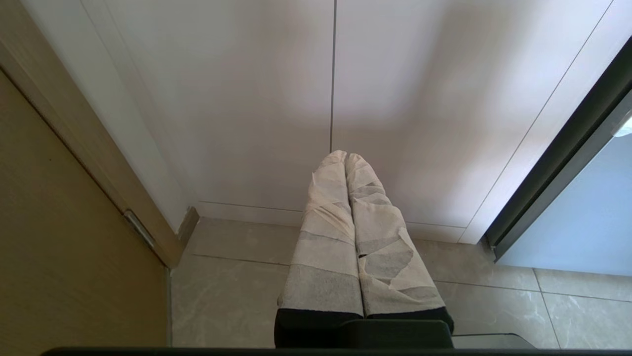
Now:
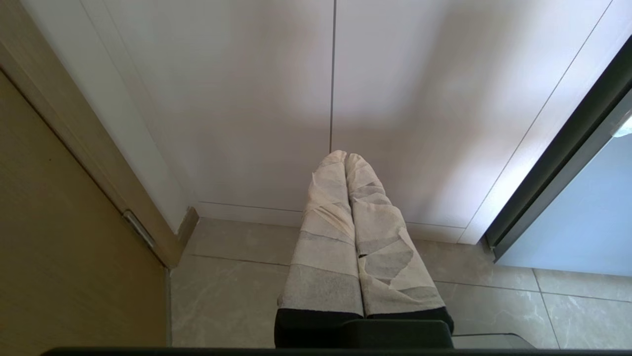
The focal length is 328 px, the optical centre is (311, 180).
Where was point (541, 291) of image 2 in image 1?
[541, 291]
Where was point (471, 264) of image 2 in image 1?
[471, 264]
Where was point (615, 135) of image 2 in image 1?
[616, 135]
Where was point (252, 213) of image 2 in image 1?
[252, 213]
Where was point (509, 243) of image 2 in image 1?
[509, 243]
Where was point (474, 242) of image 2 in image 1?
[474, 242]
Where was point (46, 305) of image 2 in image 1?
[47, 305]
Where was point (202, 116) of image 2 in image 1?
[202, 116]
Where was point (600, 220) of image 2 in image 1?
[600, 220]
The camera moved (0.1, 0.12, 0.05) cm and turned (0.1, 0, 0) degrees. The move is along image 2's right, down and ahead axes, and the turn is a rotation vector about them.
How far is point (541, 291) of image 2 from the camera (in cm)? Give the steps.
Match in image 1: (541, 291)
Lens distortion: small
With the camera's turn undone = (541, 291) rotated by (-0.1, 0, 0) degrees = (541, 292)
Disparity in y = 292 - 291 = 1 px, too small to triangulate
Depth ≈ 103.5 cm
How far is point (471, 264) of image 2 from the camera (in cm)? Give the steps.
Match in image 1: (471, 264)
Lens distortion: small
With the camera's turn undone = (471, 264) rotated by (-0.1, 0, 0) degrees = (471, 265)
Disparity in y = 265 - 264 = 1 px, too small to triangulate
Depth ≈ 109.2 cm
